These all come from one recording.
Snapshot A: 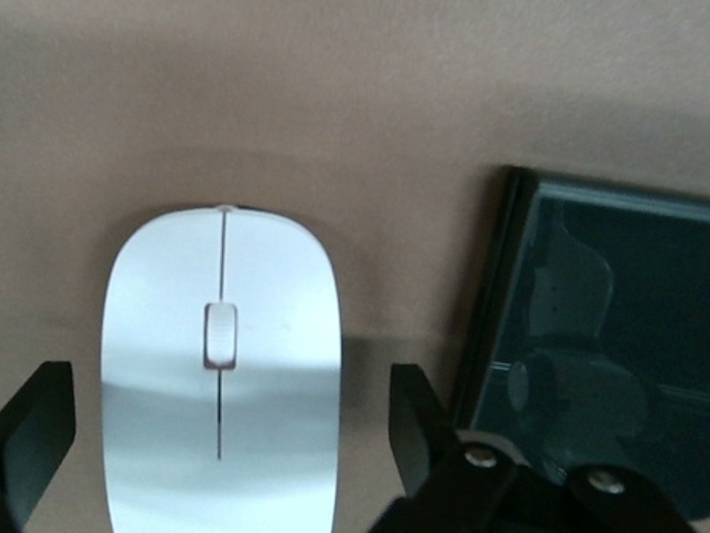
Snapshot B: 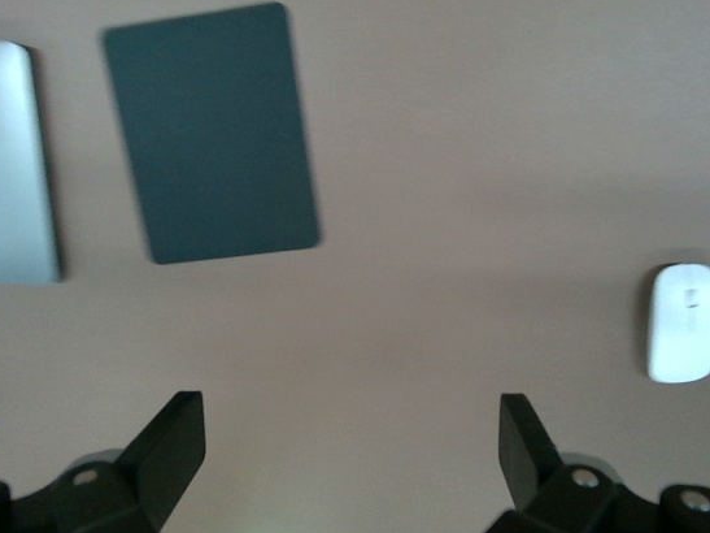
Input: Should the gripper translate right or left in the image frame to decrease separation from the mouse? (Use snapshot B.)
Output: Right.
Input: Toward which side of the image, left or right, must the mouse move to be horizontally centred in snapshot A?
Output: Right.
